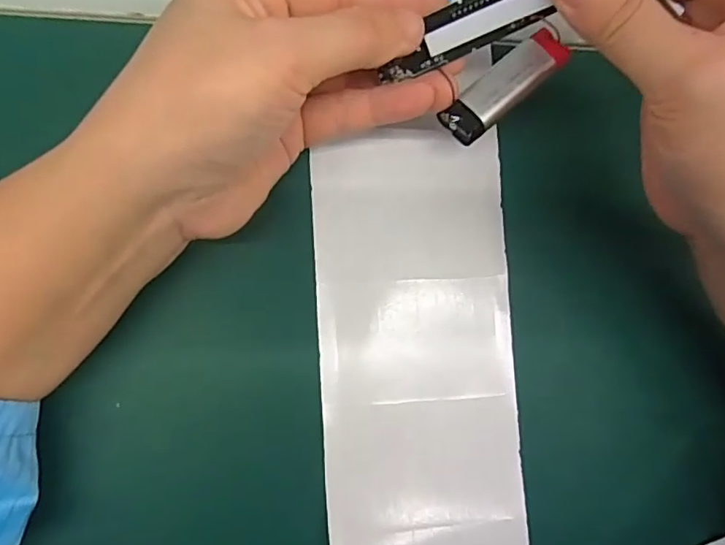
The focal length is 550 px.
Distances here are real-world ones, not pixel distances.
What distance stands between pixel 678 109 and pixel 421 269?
0.105 meters

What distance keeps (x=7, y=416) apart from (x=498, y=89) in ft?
0.642

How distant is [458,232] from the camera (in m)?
0.232

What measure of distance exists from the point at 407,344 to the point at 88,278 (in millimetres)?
121

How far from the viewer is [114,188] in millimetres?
149

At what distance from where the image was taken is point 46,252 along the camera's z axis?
14.8cm

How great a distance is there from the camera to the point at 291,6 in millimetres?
182

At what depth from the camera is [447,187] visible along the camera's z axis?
233 millimetres

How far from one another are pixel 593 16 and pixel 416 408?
151 millimetres

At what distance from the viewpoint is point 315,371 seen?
0.717ft

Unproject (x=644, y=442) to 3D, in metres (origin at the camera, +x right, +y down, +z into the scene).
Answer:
(0.123, 0.074, 0.244)

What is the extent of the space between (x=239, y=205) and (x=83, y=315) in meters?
0.059

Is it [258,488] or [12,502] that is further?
[258,488]

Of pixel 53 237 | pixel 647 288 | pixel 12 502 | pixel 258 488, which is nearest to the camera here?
pixel 53 237

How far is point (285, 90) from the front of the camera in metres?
0.158

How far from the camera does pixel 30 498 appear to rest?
7.04 inches

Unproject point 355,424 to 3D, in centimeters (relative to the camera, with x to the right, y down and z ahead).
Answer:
(-0.3, 6.0, 22.0)

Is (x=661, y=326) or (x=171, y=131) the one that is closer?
(x=171, y=131)

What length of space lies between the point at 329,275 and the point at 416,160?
0.198ft

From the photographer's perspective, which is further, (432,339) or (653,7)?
(432,339)

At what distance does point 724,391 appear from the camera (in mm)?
245

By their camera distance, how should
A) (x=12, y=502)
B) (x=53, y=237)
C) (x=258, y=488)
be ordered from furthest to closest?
1. (x=258, y=488)
2. (x=12, y=502)
3. (x=53, y=237)

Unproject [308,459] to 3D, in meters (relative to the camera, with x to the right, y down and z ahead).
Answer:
(-0.021, 0.073, 0.216)
